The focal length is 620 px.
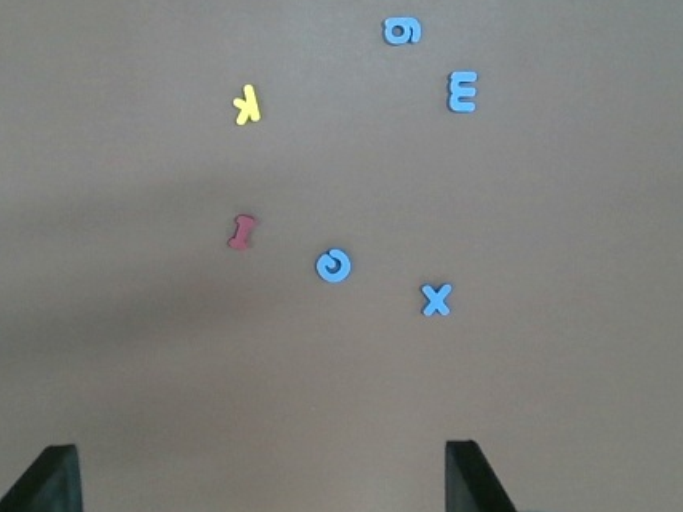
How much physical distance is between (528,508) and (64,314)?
53.8 centimetres

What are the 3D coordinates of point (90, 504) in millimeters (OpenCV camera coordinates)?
(-266, 263, 650)

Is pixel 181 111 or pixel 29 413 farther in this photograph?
pixel 29 413

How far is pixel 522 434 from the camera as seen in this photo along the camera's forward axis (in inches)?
26.91

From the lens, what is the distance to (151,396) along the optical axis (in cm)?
62.8

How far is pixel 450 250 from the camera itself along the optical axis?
0.62 meters

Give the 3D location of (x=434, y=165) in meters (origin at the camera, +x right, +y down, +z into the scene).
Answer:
(0.089, -0.087, 0.599)

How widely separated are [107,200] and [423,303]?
324 mm

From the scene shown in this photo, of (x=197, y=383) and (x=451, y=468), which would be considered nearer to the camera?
(x=451, y=468)

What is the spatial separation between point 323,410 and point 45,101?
0.41m

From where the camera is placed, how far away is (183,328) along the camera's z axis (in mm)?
613

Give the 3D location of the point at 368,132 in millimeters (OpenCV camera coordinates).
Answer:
(25, -118, 584)

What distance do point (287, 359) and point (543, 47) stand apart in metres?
0.39

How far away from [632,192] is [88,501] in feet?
2.11

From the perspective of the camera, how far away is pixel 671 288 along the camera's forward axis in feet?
2.16

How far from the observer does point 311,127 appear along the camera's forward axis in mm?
577

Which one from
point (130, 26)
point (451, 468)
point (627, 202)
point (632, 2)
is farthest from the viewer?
point (627, 202)

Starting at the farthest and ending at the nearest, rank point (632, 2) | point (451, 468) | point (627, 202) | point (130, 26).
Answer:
point (627, 202)
point (632, 2)
point (130, 26)
point (451, 468)

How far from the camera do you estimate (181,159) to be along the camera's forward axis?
0.57 metres

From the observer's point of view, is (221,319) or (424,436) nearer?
(221,319)

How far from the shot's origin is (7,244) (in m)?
0.57

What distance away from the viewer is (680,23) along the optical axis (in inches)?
23.24

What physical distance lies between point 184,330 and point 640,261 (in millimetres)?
467
